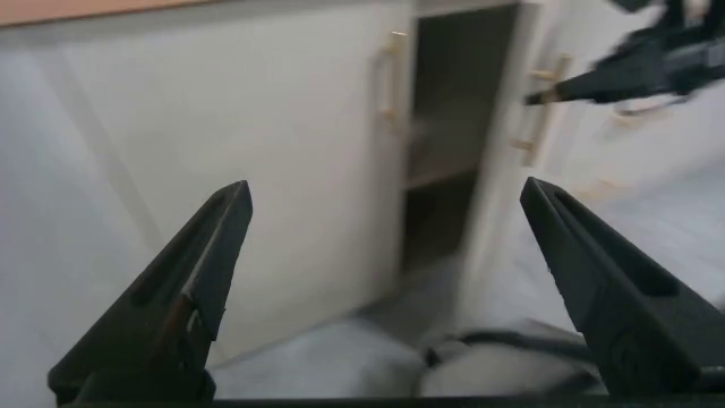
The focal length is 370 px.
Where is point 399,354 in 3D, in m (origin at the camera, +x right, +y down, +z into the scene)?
(0.088, 0.334, 0.855)

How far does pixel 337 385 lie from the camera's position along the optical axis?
799 millimetres

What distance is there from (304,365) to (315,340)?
0.201 feet

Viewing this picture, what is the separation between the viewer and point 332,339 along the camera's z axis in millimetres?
863

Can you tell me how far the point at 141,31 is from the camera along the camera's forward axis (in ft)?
1.046

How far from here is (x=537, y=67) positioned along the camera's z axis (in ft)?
1.798

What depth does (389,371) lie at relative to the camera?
2.716ft

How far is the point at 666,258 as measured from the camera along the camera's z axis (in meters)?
1.066

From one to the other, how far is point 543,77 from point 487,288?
0.599m

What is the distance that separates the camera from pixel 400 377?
821 millimetres

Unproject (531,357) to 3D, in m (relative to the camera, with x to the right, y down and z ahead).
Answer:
(0.278, 0.241, 0.601)

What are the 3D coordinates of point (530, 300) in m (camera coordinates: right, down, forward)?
(0.446, 0.241, 0.972)

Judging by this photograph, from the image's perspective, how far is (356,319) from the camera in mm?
902

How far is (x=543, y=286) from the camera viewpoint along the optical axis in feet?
3.293

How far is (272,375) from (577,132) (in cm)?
78.9

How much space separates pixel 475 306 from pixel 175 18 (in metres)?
0.881
